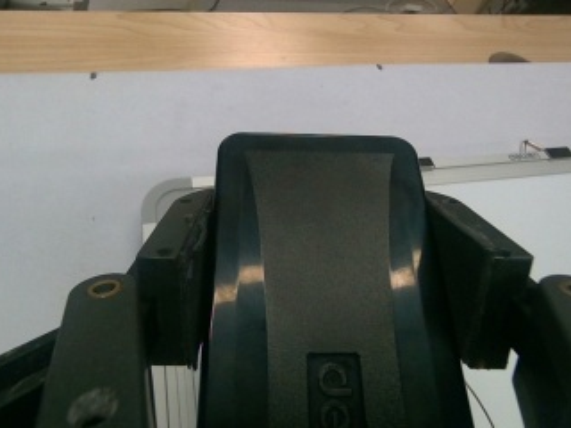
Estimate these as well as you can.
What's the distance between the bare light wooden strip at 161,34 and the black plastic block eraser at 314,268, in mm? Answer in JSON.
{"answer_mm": 292}
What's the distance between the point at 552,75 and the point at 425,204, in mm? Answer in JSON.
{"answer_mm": 316}
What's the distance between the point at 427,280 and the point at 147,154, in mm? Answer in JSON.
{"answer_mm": 181}
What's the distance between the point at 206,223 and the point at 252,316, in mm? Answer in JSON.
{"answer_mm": 24}
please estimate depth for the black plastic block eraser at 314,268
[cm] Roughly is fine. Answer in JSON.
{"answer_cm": 8}
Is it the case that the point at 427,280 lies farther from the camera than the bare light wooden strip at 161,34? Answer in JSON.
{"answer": false}
